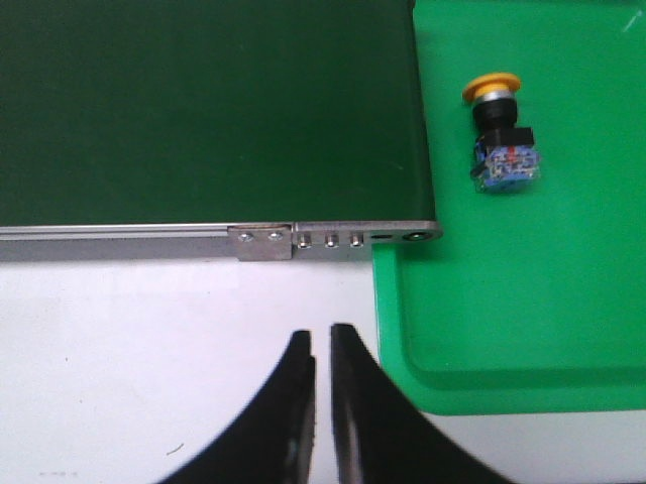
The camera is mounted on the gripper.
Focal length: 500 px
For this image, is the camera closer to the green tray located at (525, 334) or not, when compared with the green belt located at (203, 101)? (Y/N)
N
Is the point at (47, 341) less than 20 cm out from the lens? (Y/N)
N
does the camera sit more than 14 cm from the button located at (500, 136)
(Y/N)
Y
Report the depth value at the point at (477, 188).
33.9 cm
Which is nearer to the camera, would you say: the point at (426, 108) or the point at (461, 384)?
The point at (461, 384)
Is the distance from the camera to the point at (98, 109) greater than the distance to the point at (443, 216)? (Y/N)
N
